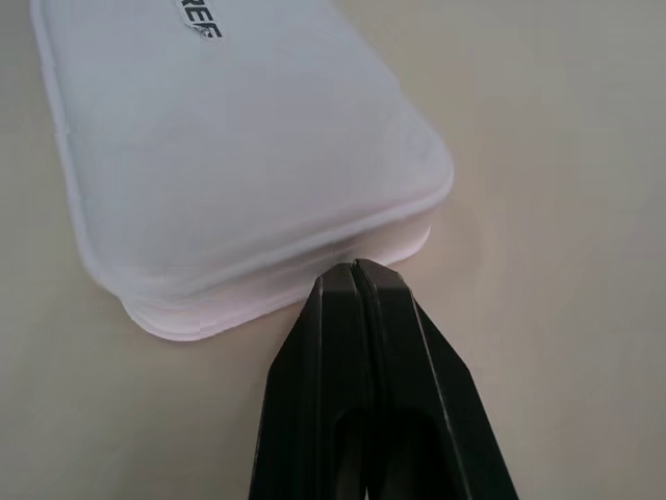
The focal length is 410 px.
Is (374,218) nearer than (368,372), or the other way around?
(368,372)

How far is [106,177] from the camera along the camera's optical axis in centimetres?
9.0

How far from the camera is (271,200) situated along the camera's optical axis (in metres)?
0.09

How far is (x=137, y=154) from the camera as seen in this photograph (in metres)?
0.09

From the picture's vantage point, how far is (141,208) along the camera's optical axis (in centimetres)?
8.6

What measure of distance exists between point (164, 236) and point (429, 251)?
71 millimetres

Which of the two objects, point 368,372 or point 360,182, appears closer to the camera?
point 368,372

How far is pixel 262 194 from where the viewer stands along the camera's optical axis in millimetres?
91

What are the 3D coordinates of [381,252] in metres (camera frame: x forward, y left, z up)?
(0.099, -0.013, -0.001)

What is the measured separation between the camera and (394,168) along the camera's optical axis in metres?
0.10

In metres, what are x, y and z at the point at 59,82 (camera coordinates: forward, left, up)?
(0.108, 0.071, 0.044)

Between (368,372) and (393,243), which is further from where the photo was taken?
(393,243)

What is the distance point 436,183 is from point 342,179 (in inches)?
0.91

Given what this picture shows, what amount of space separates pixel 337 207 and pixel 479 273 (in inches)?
1.92

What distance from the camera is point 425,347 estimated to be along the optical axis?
0.207 ft

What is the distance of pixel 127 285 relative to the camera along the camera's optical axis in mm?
79

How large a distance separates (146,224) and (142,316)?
0.067 feet

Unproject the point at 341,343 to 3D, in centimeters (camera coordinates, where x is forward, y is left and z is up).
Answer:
(6.3, -0.2, -1.4)

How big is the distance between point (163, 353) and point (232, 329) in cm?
1.7

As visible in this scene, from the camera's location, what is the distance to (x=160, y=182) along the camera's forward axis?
0.295 ft
